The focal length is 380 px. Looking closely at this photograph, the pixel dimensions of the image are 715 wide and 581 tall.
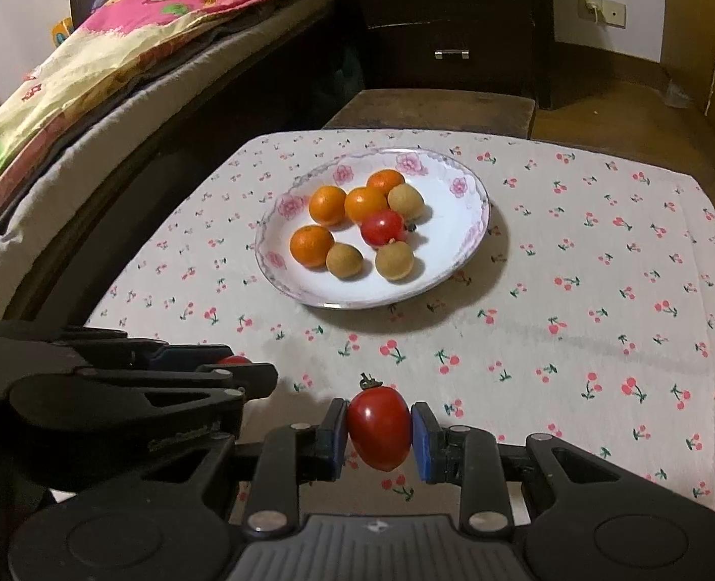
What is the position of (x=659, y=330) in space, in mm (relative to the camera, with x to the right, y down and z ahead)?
(210, 23, 199)

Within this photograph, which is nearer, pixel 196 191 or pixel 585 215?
pixel 585 215

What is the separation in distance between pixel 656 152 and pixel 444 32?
2.131ft

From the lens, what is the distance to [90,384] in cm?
10.2

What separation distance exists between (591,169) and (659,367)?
0.213m

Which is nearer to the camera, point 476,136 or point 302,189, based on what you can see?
point 302,189

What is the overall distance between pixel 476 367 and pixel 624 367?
0.101m

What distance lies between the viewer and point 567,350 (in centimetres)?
21.5

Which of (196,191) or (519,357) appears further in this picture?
(196,191)

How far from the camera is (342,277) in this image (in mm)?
284

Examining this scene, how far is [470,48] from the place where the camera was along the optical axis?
83.9 centimetres

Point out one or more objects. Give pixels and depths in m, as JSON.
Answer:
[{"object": "stemmed tomato", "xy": [380, 434], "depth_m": 0.131}]

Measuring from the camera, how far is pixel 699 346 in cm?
18.0

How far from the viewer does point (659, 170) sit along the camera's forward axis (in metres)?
0.284

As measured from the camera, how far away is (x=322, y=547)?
0.048 m

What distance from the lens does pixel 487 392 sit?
8.43 inches

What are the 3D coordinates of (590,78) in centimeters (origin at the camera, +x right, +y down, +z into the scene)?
(81.0, -78.7, 100.1)

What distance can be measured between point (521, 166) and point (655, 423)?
0.869ft
